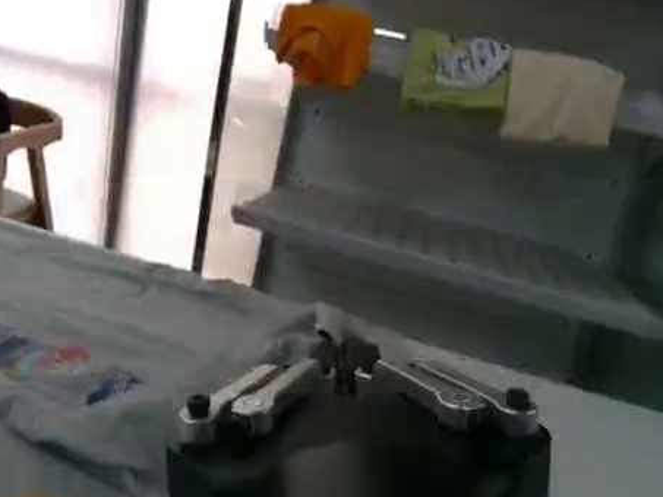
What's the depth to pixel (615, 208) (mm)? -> 1220 millimeters.
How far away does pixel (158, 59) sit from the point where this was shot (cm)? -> Depth: 164.2 centimeters.
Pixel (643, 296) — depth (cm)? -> Pixel (643, 296) sits about 104.8 centimeters away.
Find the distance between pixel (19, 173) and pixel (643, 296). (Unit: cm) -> Looks like 206.7 centimeters.
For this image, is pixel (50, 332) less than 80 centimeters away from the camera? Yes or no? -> yes
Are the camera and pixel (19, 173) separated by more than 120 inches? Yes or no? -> no
